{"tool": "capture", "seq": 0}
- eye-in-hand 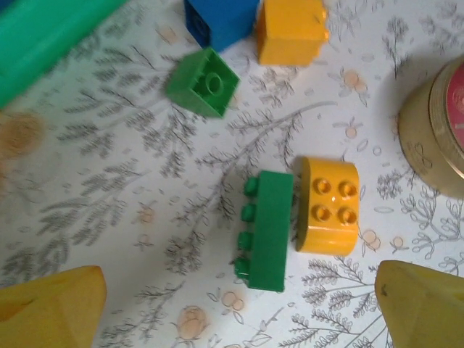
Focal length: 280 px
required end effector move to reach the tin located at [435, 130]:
Right by 4.8 inches, up by 0.8 inches, forward by 3.9 inches.
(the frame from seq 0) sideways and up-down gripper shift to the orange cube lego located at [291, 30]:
Right by 1.3 inches, up by 3.0 inches.
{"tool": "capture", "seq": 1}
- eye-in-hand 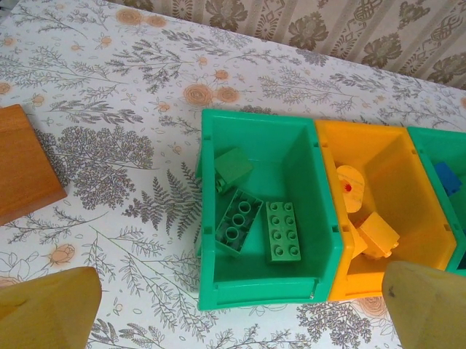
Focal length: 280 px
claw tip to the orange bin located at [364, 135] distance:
11.3 inches.
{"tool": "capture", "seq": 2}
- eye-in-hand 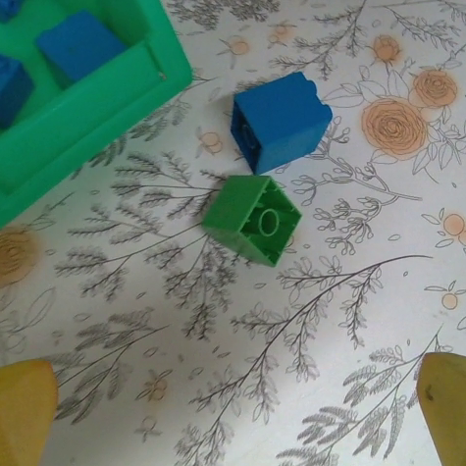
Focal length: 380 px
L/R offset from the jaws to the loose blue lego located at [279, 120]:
Right by 0.9 inches.
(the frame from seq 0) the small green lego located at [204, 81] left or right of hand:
Left.
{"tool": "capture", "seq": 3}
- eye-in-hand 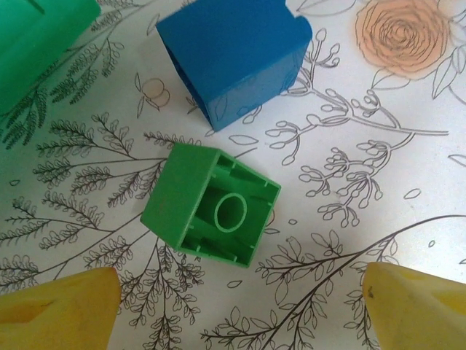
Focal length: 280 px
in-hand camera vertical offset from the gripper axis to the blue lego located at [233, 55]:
Up by 2.6 inches.
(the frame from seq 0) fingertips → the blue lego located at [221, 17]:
6.2 inches.
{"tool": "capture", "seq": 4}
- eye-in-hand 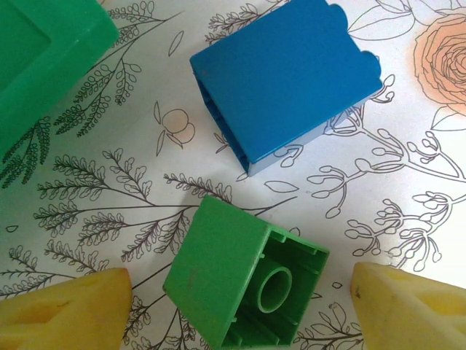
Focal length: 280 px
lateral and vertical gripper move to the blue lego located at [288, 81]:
Right by 0.4 inches, up by 2.4 inches.
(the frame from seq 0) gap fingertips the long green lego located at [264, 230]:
2.4 inches.
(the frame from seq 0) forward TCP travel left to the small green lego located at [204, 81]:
4.5 inches.
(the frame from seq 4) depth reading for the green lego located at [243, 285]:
2.5 inches.
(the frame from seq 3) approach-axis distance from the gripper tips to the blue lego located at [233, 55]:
1.0 inches.
